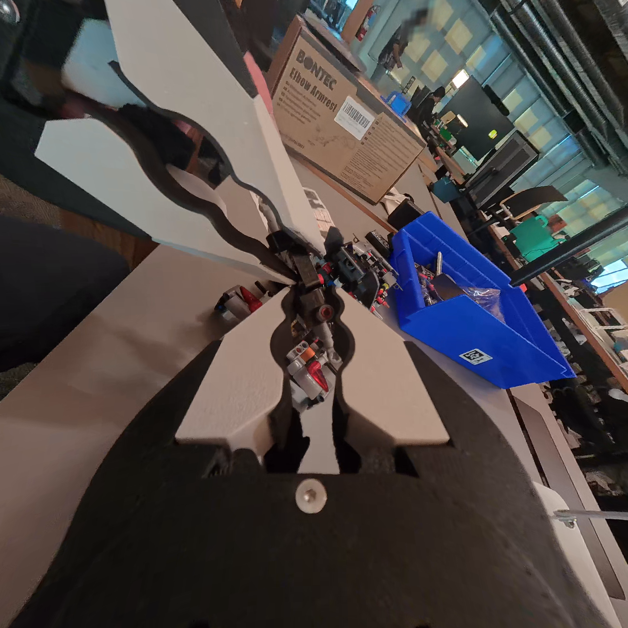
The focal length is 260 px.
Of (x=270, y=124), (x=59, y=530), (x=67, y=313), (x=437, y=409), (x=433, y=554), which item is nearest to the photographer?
(x=433, y=554)

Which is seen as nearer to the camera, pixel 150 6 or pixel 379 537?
pixel 379 537

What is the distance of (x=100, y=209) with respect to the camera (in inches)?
3.89

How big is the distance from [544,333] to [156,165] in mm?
600

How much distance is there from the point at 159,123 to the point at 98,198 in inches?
1.58

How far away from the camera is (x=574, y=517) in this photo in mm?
312

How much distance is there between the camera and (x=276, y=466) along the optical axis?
0.622 feet

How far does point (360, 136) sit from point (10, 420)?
1.837 ft

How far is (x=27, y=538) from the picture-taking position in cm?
11.6

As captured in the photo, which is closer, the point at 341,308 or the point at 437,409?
the point at 437,409

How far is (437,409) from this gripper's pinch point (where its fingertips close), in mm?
97

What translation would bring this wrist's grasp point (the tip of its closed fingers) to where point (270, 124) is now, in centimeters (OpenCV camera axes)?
(-1.6, -5.2, -6.0)

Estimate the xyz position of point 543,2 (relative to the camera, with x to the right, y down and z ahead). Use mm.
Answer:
(3535, -4812, 4065)

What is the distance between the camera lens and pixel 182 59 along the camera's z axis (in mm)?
79

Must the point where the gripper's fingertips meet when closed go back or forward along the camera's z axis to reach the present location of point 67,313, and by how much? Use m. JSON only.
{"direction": "forward", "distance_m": 0.142}

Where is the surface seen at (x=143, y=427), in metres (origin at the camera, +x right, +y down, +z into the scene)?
(-0.042, 0.028, 0.065)

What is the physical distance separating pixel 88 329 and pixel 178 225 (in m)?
0.122

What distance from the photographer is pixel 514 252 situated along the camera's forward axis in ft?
7.156

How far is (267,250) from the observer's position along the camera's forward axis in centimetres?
12.6

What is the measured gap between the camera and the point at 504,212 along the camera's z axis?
2.621 m

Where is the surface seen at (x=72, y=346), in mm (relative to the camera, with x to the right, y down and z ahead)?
(-147, 20, 161)

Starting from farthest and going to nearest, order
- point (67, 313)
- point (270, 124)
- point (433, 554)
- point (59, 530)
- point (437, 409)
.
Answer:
1. point (67, 313)
2. point (59, 530)
3. point (270, 124)
4. point (437, 409)
5. point (433, 554)

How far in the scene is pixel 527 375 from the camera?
0.429 meters

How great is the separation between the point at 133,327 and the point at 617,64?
7388mm

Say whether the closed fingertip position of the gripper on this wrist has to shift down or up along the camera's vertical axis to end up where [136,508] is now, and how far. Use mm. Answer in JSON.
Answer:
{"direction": "down", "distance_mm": 52}

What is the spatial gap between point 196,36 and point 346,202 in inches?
19.03
